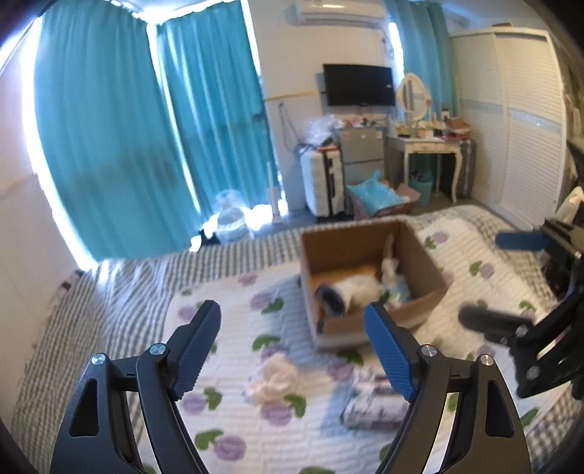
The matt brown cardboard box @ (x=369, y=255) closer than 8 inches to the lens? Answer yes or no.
No.
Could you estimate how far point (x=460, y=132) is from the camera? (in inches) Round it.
61 inches.
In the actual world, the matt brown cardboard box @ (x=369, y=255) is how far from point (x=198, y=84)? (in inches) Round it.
84 inches.
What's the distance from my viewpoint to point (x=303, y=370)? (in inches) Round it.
12 inches.
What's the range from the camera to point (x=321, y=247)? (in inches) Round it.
17 inches.
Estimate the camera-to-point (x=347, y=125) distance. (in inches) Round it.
65 inches.
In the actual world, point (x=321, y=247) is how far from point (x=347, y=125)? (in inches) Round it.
65 inches.
